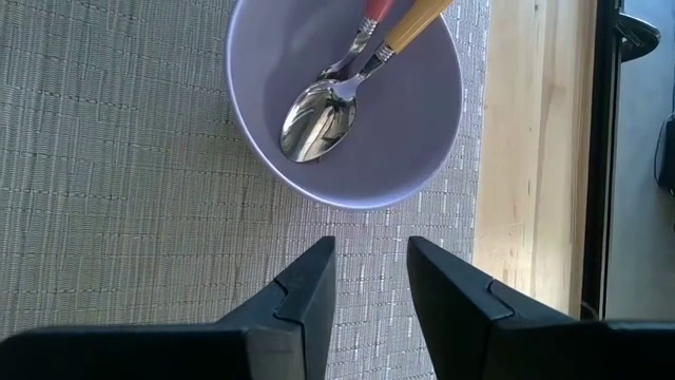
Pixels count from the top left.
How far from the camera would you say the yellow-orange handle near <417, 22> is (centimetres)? 20.7 cm
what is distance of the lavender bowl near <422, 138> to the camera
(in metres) 0.229 m
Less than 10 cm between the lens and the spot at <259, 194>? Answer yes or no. No
